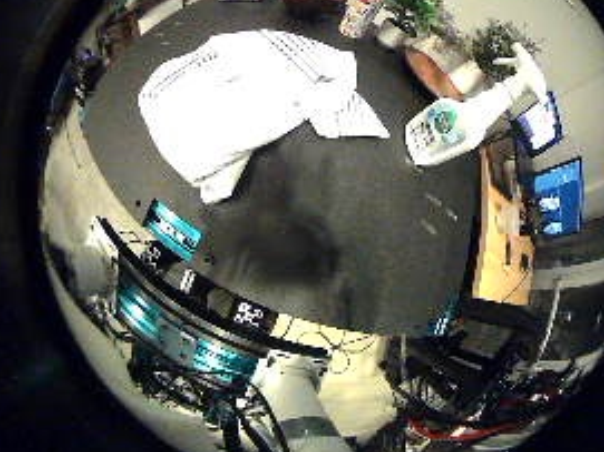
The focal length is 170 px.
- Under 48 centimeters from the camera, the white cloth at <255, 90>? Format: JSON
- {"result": true}
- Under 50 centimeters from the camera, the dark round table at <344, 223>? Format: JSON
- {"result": true}
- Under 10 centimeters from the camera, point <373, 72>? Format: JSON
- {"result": false}
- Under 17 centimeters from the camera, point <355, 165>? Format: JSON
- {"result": false}
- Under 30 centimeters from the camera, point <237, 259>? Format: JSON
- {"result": true}
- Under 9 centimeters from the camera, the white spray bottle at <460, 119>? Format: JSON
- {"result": false}
